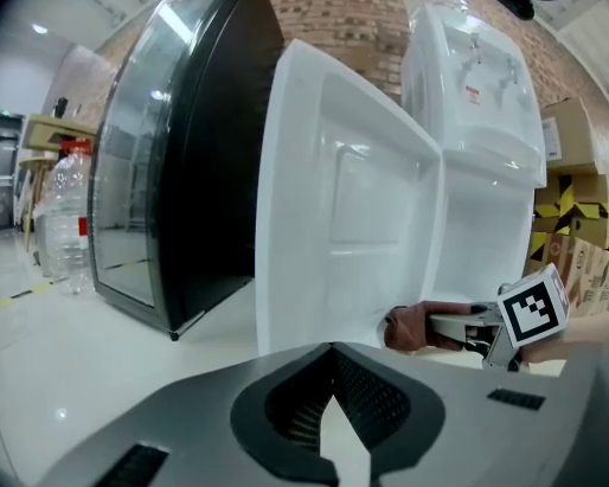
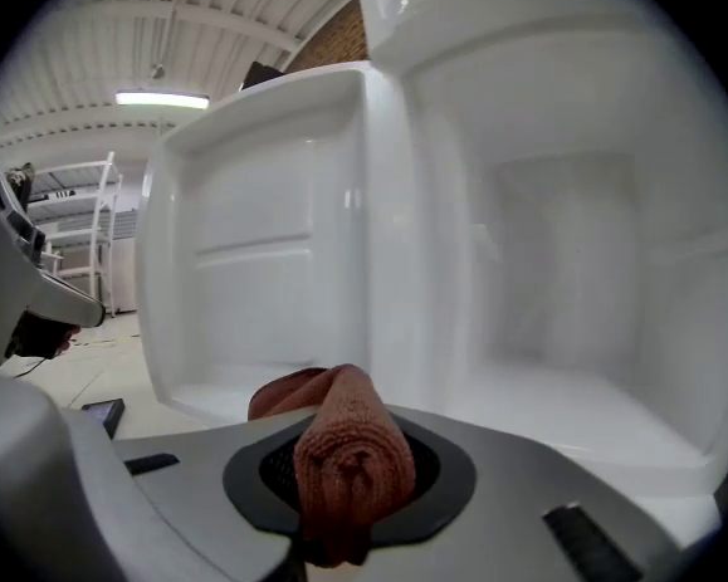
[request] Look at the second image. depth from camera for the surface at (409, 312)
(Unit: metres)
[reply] ~0.118 m
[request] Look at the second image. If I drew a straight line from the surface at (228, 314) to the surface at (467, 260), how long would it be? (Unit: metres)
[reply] ~0.231 m
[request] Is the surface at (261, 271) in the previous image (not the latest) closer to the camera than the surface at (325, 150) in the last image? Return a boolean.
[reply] true
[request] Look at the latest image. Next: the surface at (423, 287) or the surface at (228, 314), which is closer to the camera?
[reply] the surface at (423, 287)
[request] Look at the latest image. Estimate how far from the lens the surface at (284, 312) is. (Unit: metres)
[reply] ~0.162 m
